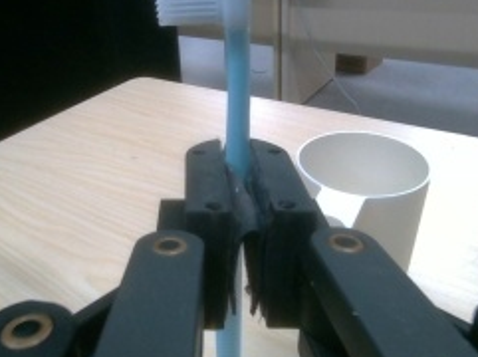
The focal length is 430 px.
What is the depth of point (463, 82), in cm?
209.1
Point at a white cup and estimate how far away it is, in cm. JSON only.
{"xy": [365, 171], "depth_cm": 28.8}
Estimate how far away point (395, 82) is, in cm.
216.3
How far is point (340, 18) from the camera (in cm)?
159.1
